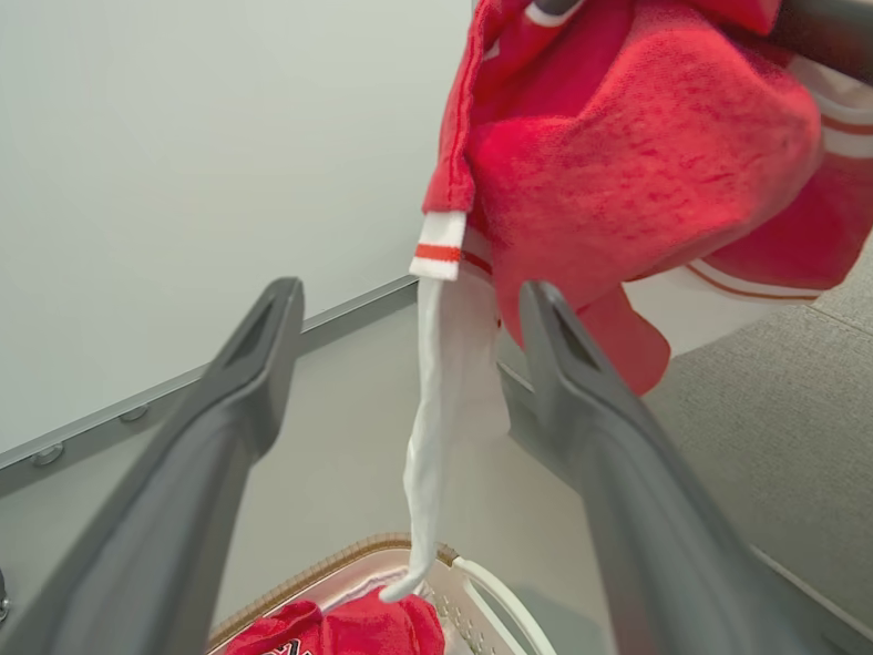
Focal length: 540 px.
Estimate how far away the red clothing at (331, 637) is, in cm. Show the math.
Real size ≈ 15.0 cm
Edge pixels: (236, 637), (443, 637)
Apparent size = 443 - 236 = 207 px
Depth = focal length * real size / apparent size = 540 * 15.0 / 207 = 39.1 cm
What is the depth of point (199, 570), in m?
0.061
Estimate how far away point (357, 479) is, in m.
0.646
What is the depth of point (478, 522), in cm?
59.5
